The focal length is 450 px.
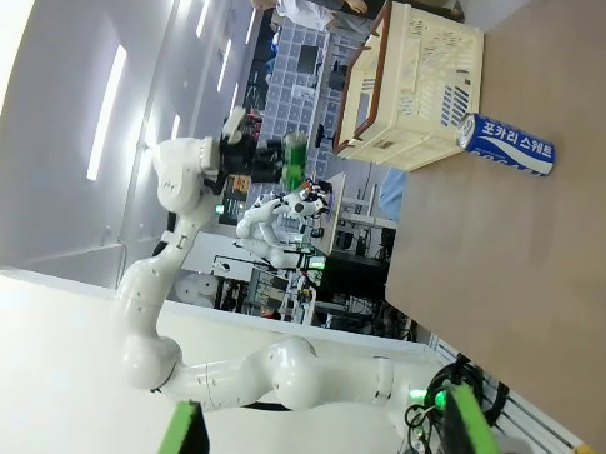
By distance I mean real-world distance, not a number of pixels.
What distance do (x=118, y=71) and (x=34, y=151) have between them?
1163 mm

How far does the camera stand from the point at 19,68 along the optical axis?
181.1 centimetres

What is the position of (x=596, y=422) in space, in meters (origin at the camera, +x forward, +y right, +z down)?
(0.341, 0.283, 0.180)

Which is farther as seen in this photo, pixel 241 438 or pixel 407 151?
pixel 241 438

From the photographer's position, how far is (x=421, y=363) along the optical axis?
995mm

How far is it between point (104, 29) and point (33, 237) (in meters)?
1.451

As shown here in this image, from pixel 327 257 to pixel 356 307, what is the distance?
88.7 cm

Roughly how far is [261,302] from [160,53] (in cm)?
243.6

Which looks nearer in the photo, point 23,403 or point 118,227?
point 23,403

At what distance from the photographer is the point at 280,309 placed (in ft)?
11.179

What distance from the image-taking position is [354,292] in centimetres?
296.5

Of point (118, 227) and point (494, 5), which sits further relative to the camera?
point (118, 227)

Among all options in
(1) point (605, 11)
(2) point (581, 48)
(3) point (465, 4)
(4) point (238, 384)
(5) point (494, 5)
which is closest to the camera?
(1) point (605, 11)

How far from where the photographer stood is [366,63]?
3.320 ft

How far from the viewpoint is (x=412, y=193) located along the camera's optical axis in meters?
1.088

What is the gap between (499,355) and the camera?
0.556m

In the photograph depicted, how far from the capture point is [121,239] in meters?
3.875

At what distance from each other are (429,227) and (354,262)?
1.998 metres

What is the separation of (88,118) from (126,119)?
72.6 centimetres

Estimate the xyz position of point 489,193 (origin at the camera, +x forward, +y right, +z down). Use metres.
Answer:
(0.687, 0.299, -0.057)

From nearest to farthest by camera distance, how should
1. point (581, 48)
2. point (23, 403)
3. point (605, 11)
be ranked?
point (605, 11) → point (581, 48) → point (23, 403)

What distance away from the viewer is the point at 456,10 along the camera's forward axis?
11.783 feet

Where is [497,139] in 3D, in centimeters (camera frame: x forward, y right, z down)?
(49.8, 23.0, -10.6)
